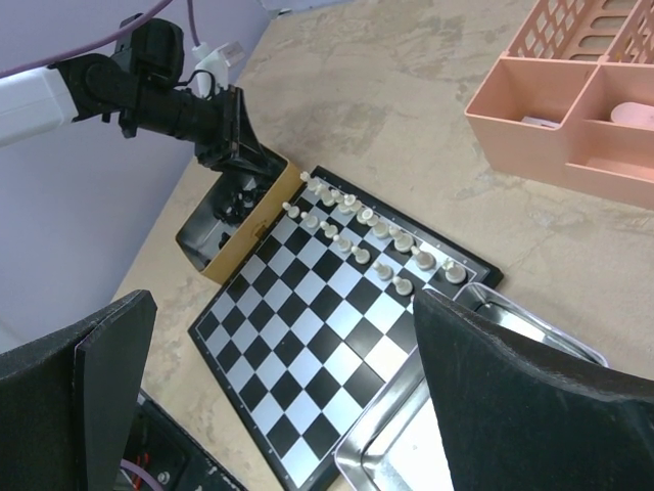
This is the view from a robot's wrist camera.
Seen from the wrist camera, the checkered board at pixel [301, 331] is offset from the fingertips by 18 millimeters right.
